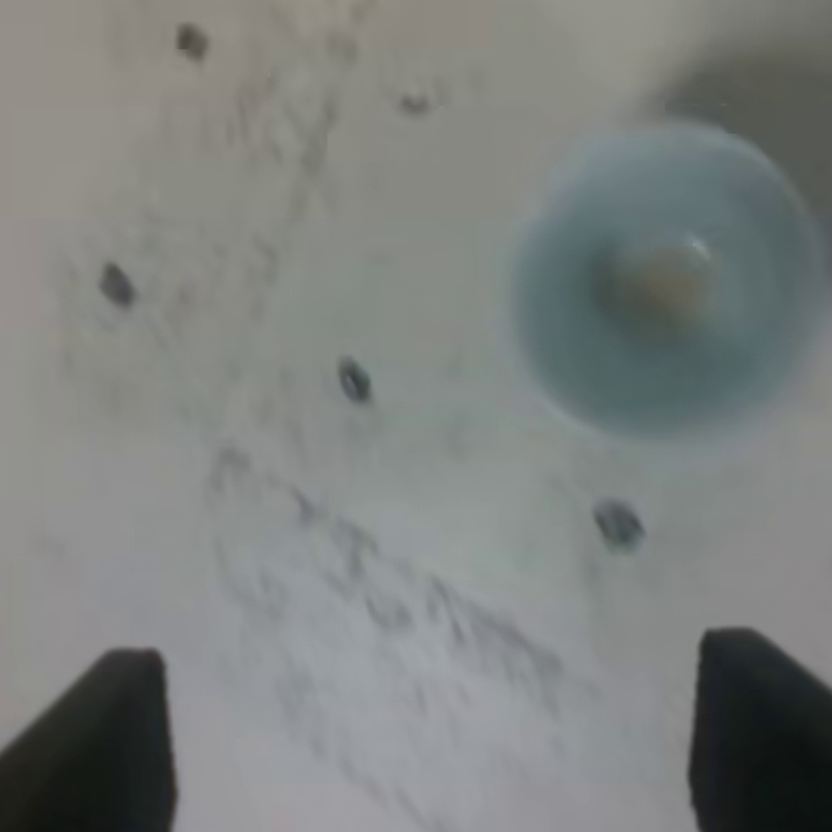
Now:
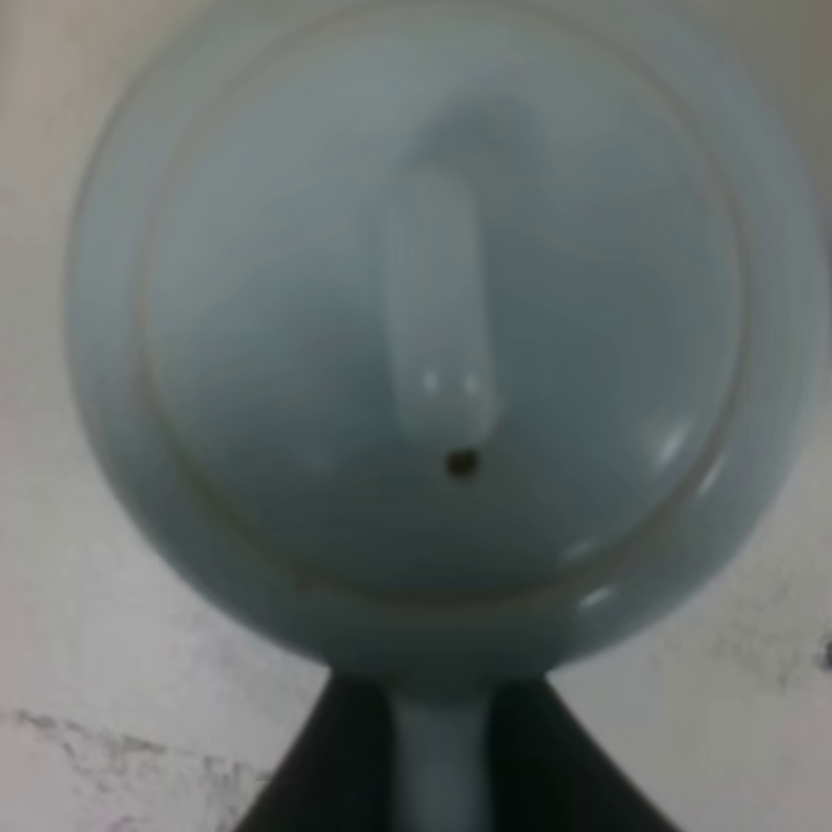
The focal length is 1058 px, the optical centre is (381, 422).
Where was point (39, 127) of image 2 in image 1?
out of view
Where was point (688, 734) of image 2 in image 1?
out of view
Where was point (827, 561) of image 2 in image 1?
out of view
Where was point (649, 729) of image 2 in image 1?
out of view
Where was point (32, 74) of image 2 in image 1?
out of view
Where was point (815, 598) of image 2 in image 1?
out of view
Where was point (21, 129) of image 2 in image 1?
out of view
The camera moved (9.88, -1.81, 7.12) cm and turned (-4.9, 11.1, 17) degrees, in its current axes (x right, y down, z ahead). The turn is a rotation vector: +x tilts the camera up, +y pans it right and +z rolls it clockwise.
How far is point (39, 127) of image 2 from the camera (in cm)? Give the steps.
Same point in image 1: out of view, so can't triangulate
Depth ~ 15.6 cm
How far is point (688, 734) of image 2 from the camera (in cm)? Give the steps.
Same point in image 1: out of view, so can't triangulate
Depth ~ 17.5 cm
